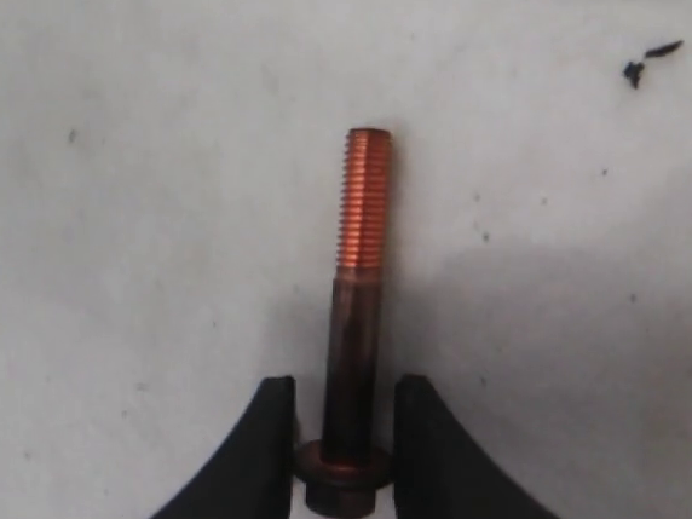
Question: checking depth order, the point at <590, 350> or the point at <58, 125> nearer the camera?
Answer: the point at <590, 350>

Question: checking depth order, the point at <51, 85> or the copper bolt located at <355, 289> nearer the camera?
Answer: the copper bolt located at <355, 289>

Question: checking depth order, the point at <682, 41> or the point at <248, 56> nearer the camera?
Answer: the point at <682, 41>

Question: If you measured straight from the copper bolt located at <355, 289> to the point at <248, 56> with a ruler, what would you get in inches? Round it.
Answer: 2 inches

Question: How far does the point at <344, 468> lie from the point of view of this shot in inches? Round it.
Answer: 4 inches

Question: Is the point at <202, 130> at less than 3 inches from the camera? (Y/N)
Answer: N

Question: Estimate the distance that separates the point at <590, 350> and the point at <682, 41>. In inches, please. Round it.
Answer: 2 inches

